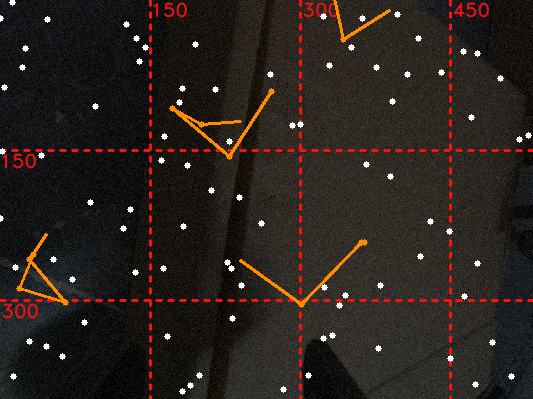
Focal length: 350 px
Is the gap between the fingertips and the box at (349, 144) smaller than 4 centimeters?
No.
